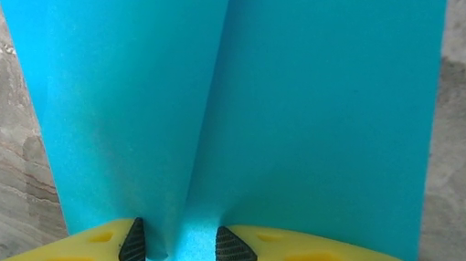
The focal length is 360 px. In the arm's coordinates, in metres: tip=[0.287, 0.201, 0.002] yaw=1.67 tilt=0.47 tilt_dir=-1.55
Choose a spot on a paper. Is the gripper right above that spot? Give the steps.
Paper: pixel (305, 135)
Spot straight below the gripper: (189, 232)
Gap right in the picture ≈ 0.026 m
Gap up in the picture ≈ 0.035 m
Picture right, in the arm's axes = (cos(yaw), sin(yaw)) = (cos(1.67), sin(1.67)) = (-0.099, 0.995)
Picture up, in the arm's axes = (-sin(yaw), cos(yaw)) = (-0.995, -0.099)
Move = gap right * picture right + gap up * picture up = 0.026 * (-0.099, 0.995) + 0.035 * (-0.995, -0.099) = (-0.037, 0.022) m
Target = tip + move = (0.287, 0.201) + (-0.037, 0.022) = (0.250, 0.223) m
Distance to move = sqrt((-0.037)^2 + 0.022^2) = 0.043 m
Lined up (within 0.02 m)? 0.043 >= 0.02, so no
